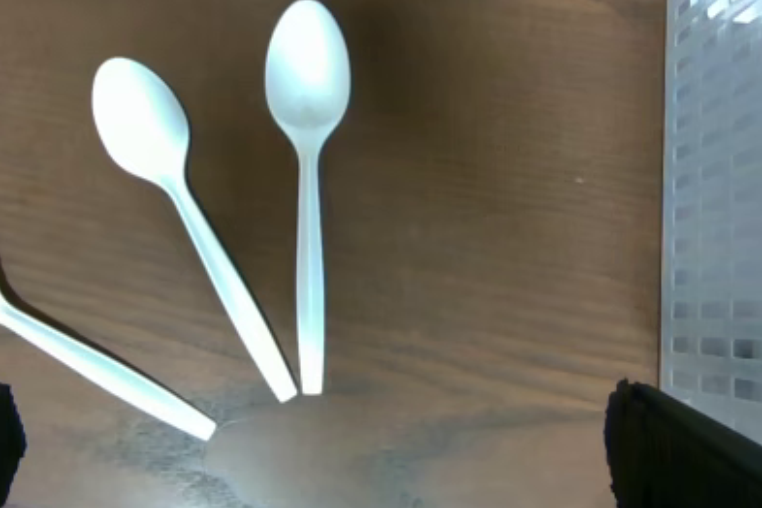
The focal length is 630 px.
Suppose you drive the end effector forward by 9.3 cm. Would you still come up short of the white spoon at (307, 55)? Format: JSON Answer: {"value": true}
